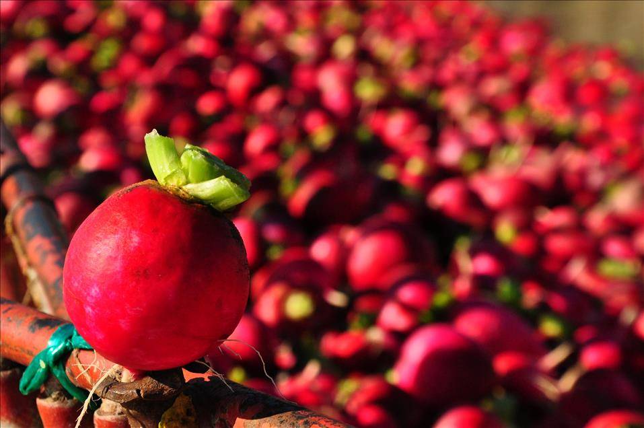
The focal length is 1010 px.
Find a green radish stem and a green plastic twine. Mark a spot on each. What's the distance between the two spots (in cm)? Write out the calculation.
Green radish stem: pixel (196, 172), depth ≈ 37.2 cm
Green plastic twine: pixel (56, 363), depth ≈ 43.3 cm
Difference across the image ≈ 10.5 cm
Depth difference = 43.3 - 37.2 = 6.1 cm
Total distance = √(difference across the image² + depth difference²) = √(10.5² + 6.1²) = 12.1 cm
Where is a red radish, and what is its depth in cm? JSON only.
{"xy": [160, 262], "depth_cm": 36.3}
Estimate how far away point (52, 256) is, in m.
0.53
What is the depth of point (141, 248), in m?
0.36
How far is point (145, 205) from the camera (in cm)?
36.5
